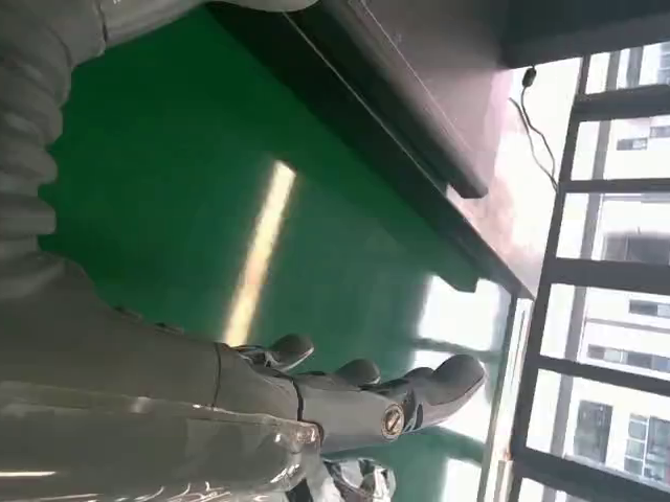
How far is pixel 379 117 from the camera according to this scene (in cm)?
38.3

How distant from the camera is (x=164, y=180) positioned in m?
0.301

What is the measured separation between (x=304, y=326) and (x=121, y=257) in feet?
0.588

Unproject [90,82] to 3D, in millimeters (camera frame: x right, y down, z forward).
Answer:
(-136, -94, 261)

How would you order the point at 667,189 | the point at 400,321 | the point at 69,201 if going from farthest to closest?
the point at 667,189 → the point at 400,321 → the point at 69,201

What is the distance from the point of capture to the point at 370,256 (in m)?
0.488

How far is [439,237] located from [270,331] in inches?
11.87

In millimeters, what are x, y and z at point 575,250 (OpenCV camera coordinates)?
(1403, -3, 2548)

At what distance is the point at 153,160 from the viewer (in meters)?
0.294

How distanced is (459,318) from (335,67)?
1.509 feet

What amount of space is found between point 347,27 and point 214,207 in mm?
154

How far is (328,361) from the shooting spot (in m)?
0.446

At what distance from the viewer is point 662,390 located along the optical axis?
1999 millimetres

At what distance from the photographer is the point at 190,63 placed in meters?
0.309

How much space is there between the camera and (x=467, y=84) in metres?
0.423

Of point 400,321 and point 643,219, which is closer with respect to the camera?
point 400,321

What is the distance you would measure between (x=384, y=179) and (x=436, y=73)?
0.135 m

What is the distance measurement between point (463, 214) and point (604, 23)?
22.5 cm

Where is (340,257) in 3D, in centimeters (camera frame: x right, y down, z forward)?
(0.6, 0.7, 44.8)

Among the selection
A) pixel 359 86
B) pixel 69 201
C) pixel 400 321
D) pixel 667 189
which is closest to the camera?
pixel 69 201

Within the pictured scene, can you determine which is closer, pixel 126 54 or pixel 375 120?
pixel 126 54

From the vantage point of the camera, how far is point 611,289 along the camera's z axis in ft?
7.561

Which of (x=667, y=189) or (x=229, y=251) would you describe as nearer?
(x=229, y=251)
